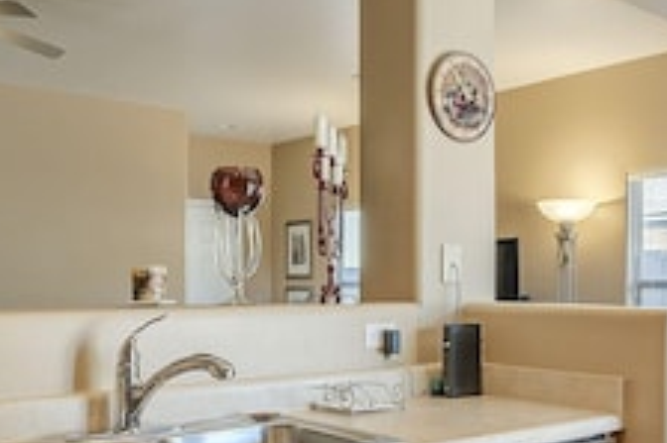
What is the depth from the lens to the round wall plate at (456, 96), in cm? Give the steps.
Edge pixels: (460, 49), (460, 144)
Actual span across the view ≈ 30.5 cm
Apparent span = 144 - 49 = 95 px
Focal length ≈ 840 px
Distance from the camera = focal length * actual span / apparent span = 840 * 30.5 / 95 = 269.7 cm
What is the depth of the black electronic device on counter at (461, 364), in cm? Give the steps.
Edge pixels: (461, 321), (461, 396)
Actual span across the view ≈ 22.4 cm
Apparent span = 396 - 321 = 75 px
Distance from the camera = focal length * actual span / apparent span = 840 * 22.4 / 75 = 250.9 cm
